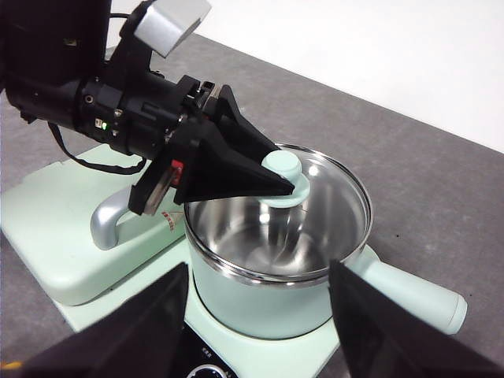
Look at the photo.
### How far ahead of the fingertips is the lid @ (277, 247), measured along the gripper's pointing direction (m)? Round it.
0.19m

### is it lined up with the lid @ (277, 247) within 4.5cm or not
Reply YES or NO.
NO

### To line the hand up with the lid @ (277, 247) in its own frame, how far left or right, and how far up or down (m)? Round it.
right 0.02m and down 0.10m

